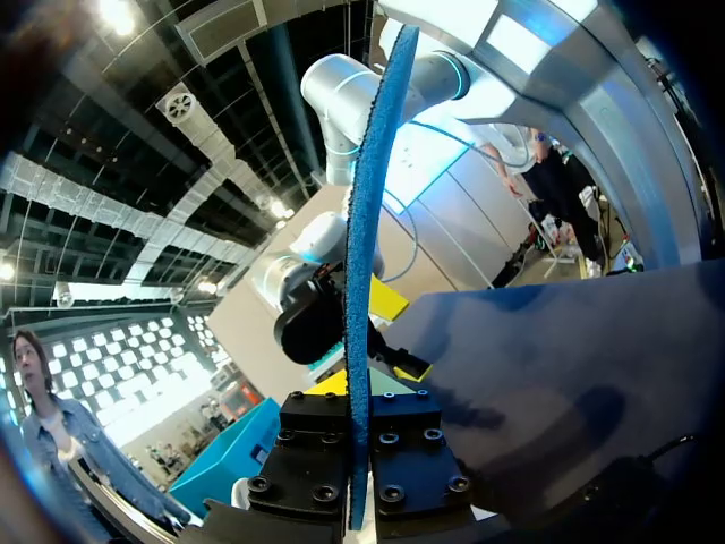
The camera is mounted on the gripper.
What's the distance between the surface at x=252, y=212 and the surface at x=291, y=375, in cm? Roughly 510.3cm.
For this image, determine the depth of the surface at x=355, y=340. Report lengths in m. Roughly 0.069m.
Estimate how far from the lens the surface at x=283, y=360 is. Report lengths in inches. Roughly 92.9in.
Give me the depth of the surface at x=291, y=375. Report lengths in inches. Roughly 92.4in.
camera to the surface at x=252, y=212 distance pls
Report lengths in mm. Roughly 5943mm.
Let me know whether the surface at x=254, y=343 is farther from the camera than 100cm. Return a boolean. True
